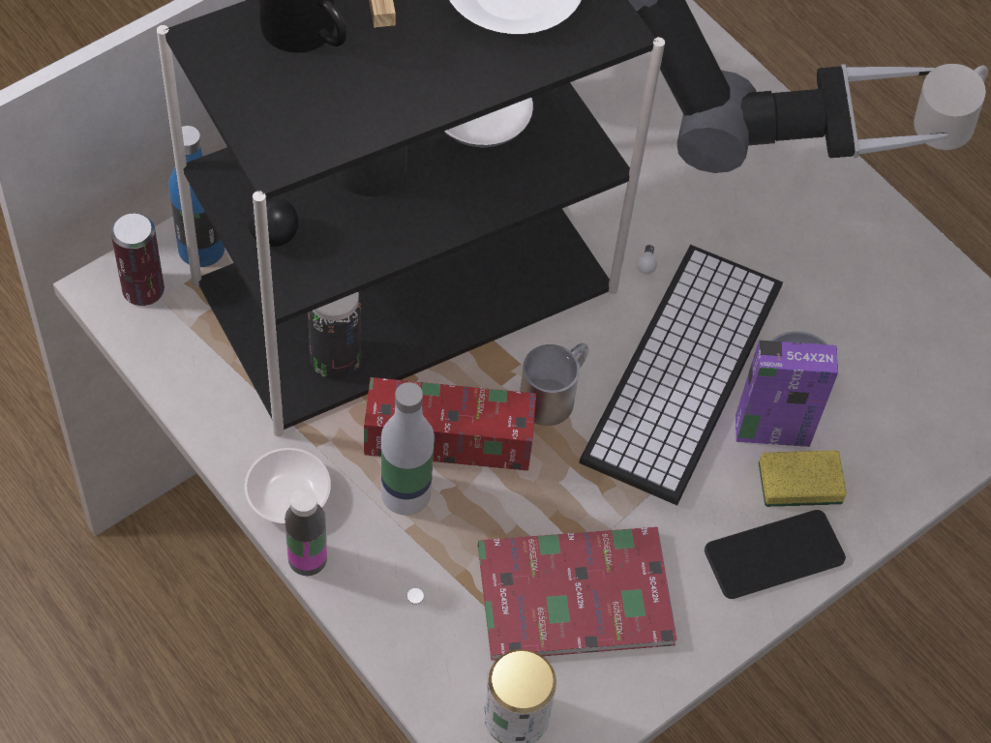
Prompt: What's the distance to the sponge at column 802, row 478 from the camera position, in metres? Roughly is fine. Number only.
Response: 2.4

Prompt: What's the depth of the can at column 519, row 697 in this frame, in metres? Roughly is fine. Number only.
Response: 2.1

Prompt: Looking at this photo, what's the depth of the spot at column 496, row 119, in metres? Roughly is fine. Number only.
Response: 2.3

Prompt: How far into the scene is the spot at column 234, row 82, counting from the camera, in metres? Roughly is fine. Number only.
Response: 2.0

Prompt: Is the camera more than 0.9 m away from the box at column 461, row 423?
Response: Yes

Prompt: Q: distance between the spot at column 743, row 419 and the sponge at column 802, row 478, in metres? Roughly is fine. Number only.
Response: 0.1

